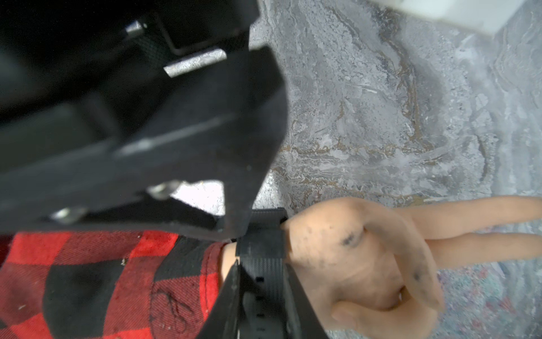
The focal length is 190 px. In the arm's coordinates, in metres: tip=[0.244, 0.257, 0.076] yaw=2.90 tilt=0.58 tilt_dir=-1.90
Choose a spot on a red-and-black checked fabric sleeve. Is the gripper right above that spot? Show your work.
Red-and-black checked fabric sleeve: at (108, 285)
Where the gripper would land: (264, 274)
Gap right in the picture: about -0.105 m
Gap up in the picture: about -0.024 m
Picture right, in the arm's axes = (cos(yaw), sin(yaw)) = (cos(2.90), sin(2.90)) = (-0.971, 0.239)
Picture up, in the arm's axes = (-sin(yaw), cos(yaw)) = (-0.239, -0.971)
Move = gap right * picture right + gap up * picture up = -0.105 * (-0.971, 0.239) + (-0.024) * (-0.239, -0.971) = (0.108, -0.002) m
Goal = tip + move = (0.244, 0.257) + (0.108, -0.002) = (0.352, 0.255) m
Length of the move = sqrt(0.108^2 + (-0.002)^2) = 0.108 m
Lined up (within 0.02 m)? 0.108 >= 0.02, so no
